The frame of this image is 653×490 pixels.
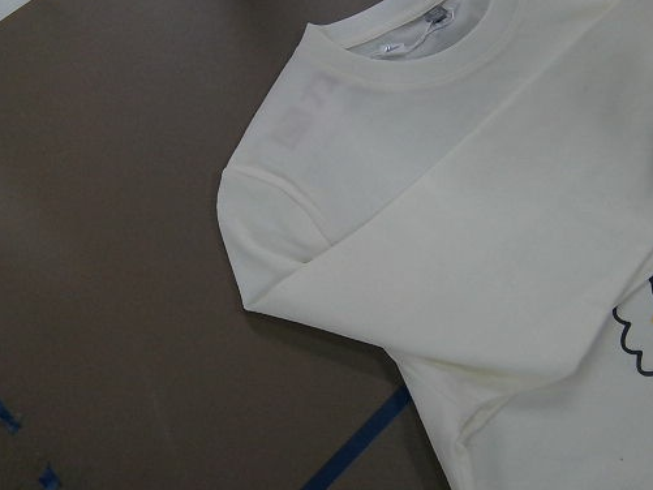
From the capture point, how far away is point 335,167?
41.4 centimetres

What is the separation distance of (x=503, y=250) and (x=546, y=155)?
7.8cm

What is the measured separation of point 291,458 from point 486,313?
14.7 centimetres

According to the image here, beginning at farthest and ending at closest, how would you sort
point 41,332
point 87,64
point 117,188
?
point 87,64
point 117,188
point 41,332

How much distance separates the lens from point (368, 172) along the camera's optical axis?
413 millimetres

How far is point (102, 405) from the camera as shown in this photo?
36.3 cm

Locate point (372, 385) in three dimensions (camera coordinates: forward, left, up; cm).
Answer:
(37.0, -2.7, -8.4)

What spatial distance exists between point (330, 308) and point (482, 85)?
19.9 centimetres

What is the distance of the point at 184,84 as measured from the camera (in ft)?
1.425

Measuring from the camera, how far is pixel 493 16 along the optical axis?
17.98 inches

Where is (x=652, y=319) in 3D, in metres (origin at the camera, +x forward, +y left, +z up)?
(0.385, -0.203, -0.047)

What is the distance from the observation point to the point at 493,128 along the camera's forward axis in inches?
16.75

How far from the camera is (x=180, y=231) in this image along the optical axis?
1.308 feet

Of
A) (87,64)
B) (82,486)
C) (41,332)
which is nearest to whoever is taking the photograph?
(82,486)

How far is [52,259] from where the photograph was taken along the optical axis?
1.281ft

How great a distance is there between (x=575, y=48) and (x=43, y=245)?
40.1cm

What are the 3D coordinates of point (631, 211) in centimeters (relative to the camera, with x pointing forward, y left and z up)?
(40.4, -20.1, 2.2)

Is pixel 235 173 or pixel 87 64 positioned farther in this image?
pixel 87 64

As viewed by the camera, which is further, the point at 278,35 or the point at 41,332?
the point at 278,35

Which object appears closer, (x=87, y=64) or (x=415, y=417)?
(x=415, y=417)

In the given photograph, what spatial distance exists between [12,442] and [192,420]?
10.6 cm

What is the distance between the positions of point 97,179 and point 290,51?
16.7cm

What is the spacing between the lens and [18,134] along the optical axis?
16.48 inches
